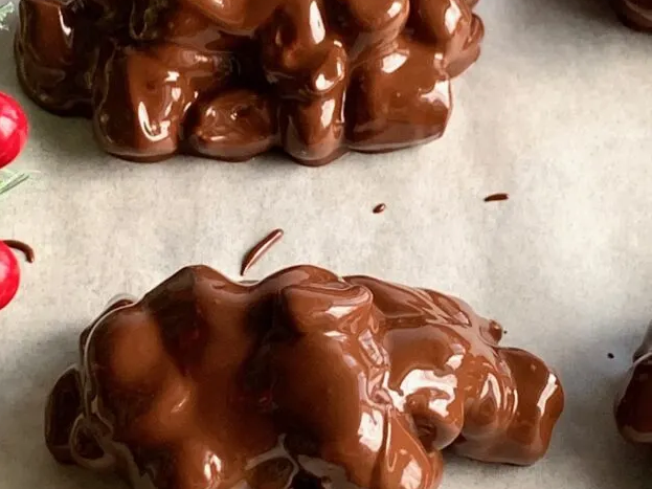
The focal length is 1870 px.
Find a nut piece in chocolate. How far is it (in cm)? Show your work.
Position in the image: (298, 407)
Edges: (50, 403), (560, 412)
Span in the image = sqrt((560 - 50)^2 + (412 - 403)^2) = 510 px
Physical span ≈ 7.0 cm
Distance from the camera = focal length * physical span / span in the image = 1870 * 7.0 / 510 = 25.7 cm
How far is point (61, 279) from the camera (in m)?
0.286
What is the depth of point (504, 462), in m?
0.273
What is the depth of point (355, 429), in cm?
24.5
